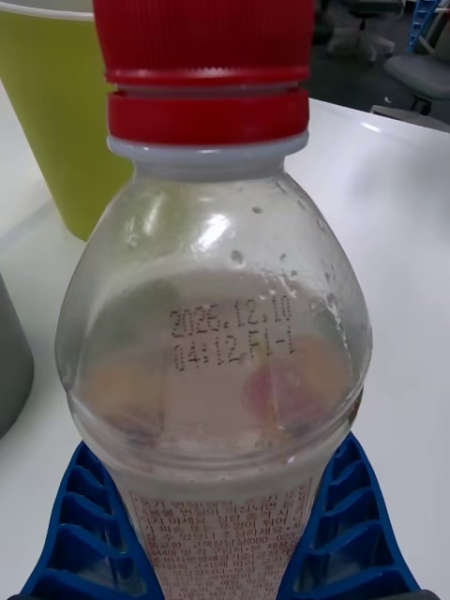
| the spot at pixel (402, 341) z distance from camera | 37.5 centimetres |
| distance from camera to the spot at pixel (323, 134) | 64.5 centimetres |
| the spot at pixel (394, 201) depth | 53.2 centimetres |
